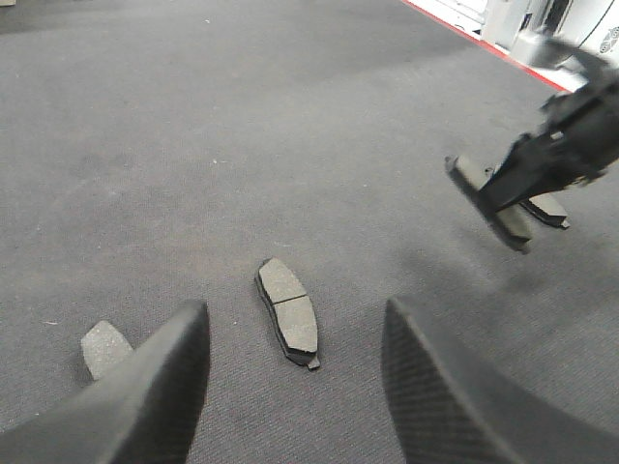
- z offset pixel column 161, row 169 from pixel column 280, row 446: 0.20m
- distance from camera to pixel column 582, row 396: 0.40m
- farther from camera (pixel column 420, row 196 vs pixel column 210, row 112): Pixel column 210, row 112
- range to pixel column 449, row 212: 0.54m
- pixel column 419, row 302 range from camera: 0.45m
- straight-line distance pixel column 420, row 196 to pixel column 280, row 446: 0.32m
